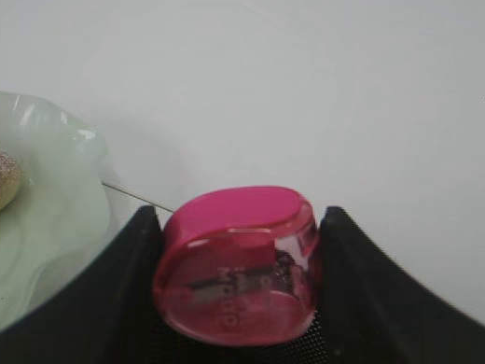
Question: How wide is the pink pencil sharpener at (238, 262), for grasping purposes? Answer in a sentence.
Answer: For the pink pencil sharpener at (238, 262), the width is 3.6 centimeters.

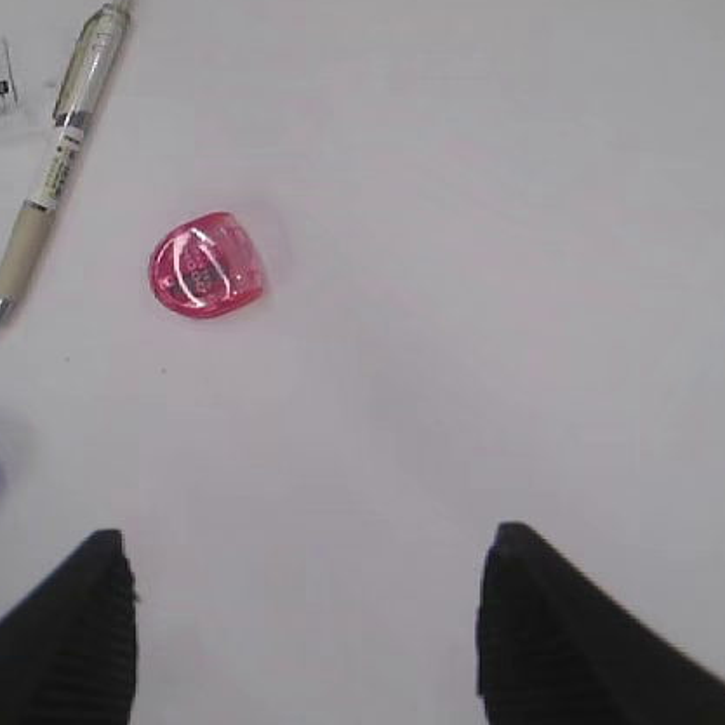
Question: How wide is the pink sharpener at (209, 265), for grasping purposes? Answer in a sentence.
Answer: For the pink sharpener at (209, 265), the width is 4.2 centimeters.

